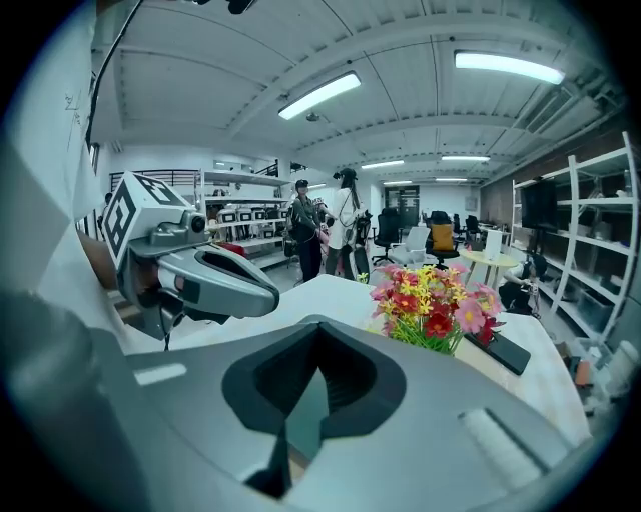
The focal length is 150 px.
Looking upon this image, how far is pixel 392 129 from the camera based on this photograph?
90.93 inches

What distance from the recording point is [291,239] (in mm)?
2226

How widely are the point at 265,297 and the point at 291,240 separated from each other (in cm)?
216.1

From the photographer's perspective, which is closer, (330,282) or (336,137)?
(330,282)

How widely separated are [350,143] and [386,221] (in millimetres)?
2233

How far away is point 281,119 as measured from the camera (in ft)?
7.466

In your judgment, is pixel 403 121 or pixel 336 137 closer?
pixel 403 121

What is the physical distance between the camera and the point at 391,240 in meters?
3.053

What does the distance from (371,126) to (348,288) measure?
3.465m

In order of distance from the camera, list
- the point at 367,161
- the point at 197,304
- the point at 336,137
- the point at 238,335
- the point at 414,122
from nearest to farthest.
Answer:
1. the point at 197,304
2. the point at 238,335
3. the point at 414,122
4. the point at 336,137
5. the point at 367,161

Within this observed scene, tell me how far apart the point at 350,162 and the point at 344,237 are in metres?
4.313

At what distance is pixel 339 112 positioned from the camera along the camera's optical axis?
2.151 m

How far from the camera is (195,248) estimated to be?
0.131 meters

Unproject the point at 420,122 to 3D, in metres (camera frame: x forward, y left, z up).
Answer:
(1.967, -1.795, 2.332)

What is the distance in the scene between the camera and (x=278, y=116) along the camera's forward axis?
2166 millimetres

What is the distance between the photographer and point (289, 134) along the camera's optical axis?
2.878 metres

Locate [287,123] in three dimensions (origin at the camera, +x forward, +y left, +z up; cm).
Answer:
(243.7, 66.4, 250.4)
